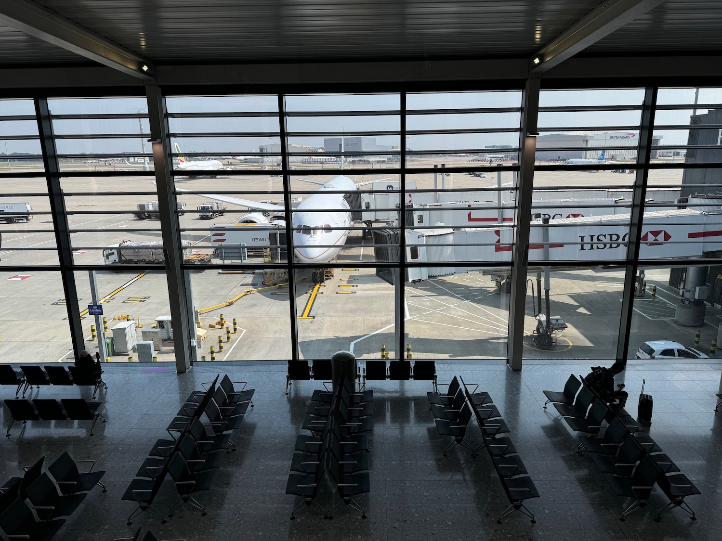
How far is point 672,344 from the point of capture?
1064cm

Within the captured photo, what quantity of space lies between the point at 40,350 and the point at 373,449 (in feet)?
32.6

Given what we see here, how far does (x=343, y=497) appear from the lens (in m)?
5.51

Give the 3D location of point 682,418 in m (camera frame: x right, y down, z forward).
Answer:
(5.40, 2.48, 7.74)

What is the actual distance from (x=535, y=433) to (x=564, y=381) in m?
2.20

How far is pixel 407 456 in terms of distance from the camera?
675 centimetres

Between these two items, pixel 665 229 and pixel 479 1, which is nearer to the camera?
pixel 479 1

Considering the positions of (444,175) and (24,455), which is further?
(444,175)

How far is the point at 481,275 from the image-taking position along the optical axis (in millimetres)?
9897

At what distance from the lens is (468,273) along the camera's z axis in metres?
9.88

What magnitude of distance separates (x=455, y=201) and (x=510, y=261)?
169 centimetres

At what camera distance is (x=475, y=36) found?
23.6 feet

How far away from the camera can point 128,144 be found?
935 cm

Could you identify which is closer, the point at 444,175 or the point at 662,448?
the point at 662,448

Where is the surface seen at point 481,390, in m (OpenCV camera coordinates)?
(2.32, 2.29, 8.83)

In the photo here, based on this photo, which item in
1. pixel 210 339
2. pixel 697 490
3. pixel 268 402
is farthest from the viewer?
pixel 210 339

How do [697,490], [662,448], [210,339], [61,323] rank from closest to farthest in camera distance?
[697,490]
[662,448]
[210,339]
[61,323]

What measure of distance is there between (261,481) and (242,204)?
17.5 feet

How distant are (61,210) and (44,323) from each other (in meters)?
5.30

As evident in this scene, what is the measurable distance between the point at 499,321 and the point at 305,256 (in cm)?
451

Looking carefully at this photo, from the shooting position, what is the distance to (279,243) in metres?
9.70

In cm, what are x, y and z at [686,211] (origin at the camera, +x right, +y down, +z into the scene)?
(667, -121, 947)

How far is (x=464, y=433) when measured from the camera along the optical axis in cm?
678
